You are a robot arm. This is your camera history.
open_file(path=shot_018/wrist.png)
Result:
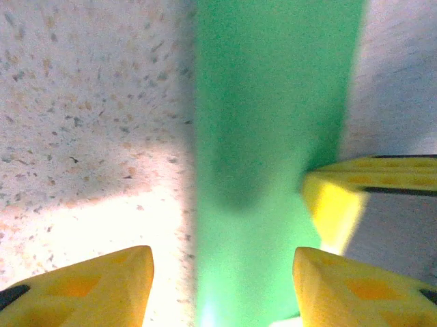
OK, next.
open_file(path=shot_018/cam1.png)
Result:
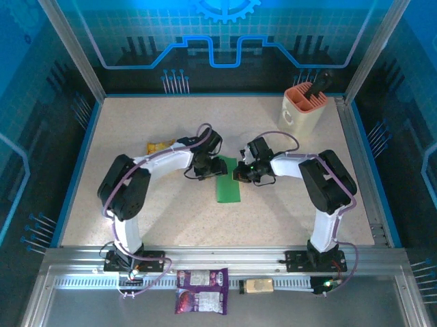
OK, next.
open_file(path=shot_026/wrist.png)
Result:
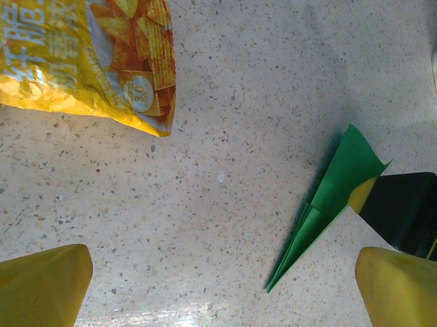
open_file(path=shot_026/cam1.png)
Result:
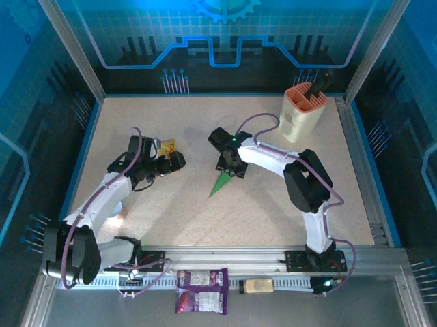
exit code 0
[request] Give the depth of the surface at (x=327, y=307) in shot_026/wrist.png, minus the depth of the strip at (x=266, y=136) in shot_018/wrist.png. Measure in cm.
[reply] 16.8cm
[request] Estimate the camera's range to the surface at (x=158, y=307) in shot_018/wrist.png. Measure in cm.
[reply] roughly 14.2cm
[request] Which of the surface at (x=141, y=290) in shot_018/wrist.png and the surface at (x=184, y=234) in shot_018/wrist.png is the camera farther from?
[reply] the surface at (x=184, y=234) in shot_018/wrist.png
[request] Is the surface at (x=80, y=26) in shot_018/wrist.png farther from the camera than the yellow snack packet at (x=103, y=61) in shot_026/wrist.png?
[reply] no
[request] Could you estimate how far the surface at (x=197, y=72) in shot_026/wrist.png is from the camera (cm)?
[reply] roughly 21.8cm
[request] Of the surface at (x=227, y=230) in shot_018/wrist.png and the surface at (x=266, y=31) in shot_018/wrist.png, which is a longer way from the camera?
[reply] the surface at (x=227, y=230) in shot_018/wrist.png
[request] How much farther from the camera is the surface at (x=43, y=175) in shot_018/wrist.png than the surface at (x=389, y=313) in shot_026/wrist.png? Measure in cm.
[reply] 2.6cm
